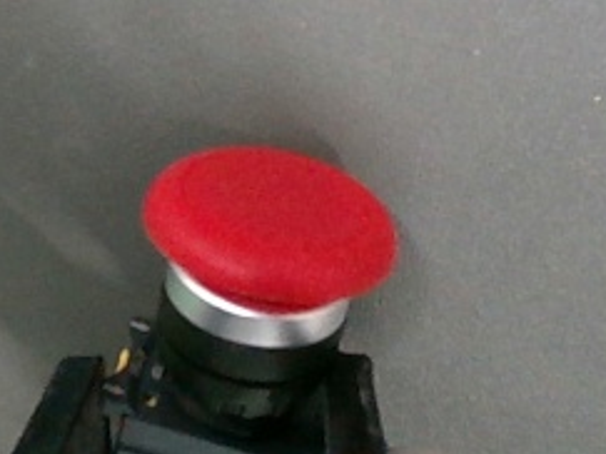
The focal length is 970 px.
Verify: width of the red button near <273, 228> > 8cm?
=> no
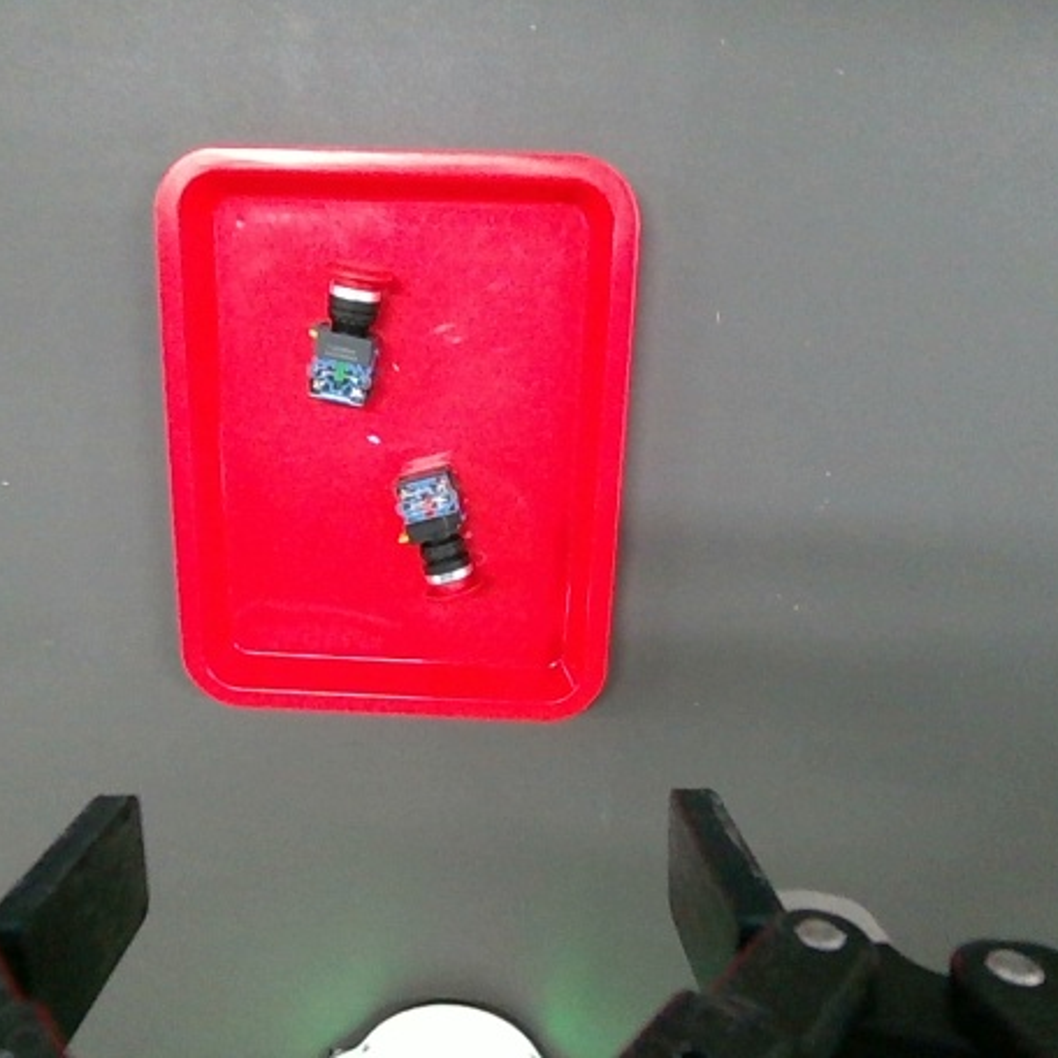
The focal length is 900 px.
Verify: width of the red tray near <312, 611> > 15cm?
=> yes
